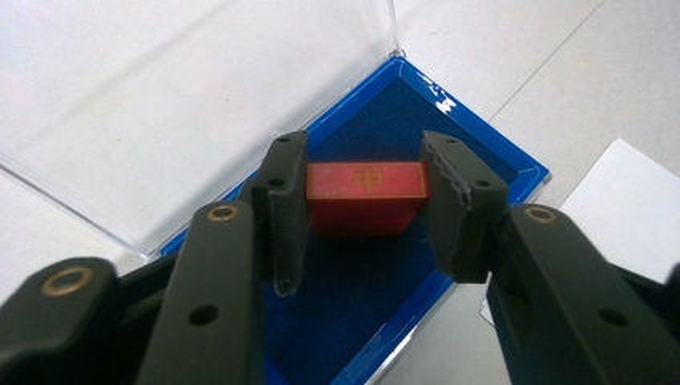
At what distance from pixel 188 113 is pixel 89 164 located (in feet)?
0.162

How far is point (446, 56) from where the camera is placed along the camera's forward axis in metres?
0.178

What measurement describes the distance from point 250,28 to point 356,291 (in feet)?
0.480

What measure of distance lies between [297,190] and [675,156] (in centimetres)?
18.0

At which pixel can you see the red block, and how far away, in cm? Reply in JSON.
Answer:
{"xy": [364, 196], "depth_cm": 9.9}

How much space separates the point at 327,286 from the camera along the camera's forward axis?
0.406ft

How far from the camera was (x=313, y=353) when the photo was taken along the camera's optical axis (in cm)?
11.6

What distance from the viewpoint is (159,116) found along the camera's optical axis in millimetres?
165

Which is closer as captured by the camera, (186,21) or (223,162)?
(223,162)

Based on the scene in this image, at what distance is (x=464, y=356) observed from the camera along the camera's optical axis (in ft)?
0.421

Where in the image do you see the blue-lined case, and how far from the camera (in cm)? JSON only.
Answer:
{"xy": [483, 140], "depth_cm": 14.5}

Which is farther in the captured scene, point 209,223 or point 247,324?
point 209,223

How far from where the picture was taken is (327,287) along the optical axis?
0.124 metres

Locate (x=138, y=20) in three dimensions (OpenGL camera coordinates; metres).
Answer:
(-0.108, 0.092, -0.185)

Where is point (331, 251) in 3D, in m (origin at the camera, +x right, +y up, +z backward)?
(-0.003, -0.021, -0.128)

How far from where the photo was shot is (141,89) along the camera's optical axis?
170mm

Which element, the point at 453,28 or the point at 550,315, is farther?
the point at 453,28

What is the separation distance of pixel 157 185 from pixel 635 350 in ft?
0.532

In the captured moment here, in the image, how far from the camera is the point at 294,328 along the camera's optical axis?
119 millimetres
